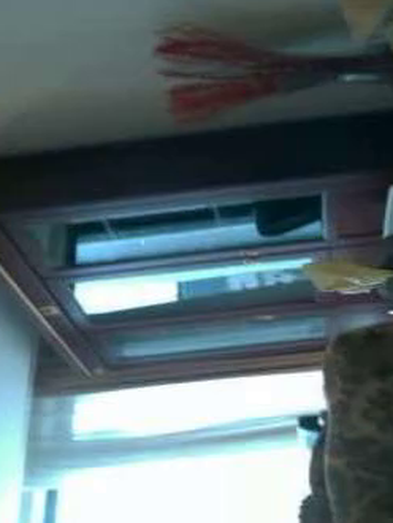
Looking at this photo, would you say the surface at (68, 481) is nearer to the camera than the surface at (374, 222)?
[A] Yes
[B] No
B
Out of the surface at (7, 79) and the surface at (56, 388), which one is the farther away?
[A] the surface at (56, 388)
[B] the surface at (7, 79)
A
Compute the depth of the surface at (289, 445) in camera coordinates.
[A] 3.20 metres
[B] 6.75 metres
A
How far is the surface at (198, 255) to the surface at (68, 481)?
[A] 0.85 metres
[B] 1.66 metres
B
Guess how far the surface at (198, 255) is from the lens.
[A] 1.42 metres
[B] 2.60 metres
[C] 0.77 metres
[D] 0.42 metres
B
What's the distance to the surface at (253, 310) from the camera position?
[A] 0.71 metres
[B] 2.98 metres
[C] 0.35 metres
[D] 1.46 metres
B
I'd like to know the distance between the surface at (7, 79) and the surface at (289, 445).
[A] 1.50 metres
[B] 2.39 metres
B
